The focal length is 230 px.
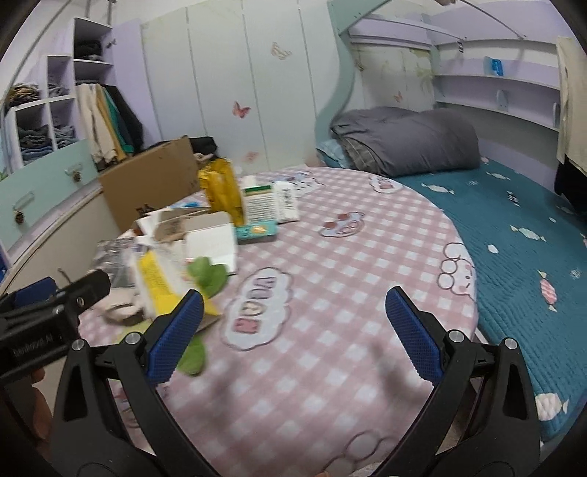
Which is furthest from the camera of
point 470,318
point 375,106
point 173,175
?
point 375,106

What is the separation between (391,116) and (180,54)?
1.52 metres

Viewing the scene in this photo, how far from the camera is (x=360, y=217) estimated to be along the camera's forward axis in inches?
11.45

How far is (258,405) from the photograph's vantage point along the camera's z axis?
11.4cm

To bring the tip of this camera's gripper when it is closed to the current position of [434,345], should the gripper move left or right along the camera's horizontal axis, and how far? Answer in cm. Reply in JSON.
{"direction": "right", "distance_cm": 4.9}

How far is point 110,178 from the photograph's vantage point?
78.7cm

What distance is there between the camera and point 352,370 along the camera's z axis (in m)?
0.13

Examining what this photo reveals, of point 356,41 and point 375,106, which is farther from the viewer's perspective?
point 375,106

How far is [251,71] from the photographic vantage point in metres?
1.27

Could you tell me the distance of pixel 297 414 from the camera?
10.6 cm

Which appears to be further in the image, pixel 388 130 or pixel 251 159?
pixel 251 159

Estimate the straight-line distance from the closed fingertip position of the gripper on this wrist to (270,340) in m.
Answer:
0.06

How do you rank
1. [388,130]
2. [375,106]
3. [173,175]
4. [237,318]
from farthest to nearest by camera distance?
1. [375,106]
2. [388,130]
3. [173,175]
4. [237,318]

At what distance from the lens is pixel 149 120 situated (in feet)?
4.02

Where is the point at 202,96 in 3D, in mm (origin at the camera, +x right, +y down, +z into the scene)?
(-645, -900, 1290)

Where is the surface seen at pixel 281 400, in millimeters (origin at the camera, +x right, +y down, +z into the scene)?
(-9, 114, 116)

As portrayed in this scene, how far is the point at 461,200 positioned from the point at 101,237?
1657 mm

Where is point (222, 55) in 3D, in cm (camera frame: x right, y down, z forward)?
(-49.6, -117.0, 116.6)

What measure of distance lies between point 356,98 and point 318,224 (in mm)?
1548

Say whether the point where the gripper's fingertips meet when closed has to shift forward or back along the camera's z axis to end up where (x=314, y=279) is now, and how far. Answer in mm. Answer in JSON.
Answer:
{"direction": "forward", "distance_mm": 83}

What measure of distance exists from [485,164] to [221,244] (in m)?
1.67

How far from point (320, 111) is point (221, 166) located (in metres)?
1.40

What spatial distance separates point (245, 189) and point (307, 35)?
1.56 m

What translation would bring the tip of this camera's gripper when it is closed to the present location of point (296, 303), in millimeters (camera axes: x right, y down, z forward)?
(0, 31, 60)

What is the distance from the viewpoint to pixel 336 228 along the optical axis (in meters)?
0.28

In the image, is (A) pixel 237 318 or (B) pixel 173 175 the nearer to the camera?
(A) pixel 237 318

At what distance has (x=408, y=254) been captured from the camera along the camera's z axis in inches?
8.39
